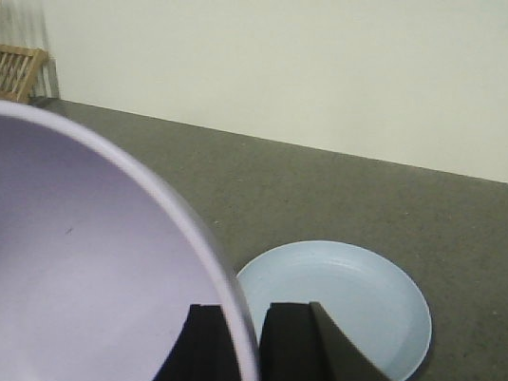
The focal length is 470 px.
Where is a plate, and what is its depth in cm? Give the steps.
Position in the image: (378, 306)
Opposite edges: (241, 270), (431, 332)
Apparent size = √((431 - 241)² + (332 - 270)²) = 200 px
Physical size ≈ 22.0 cm
Depth = focal length · physical size / apparent size = 470 · 22.0 / 200 = 51.7 cm
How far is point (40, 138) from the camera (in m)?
0.121
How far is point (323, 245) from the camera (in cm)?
60.8
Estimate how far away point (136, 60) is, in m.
0.963
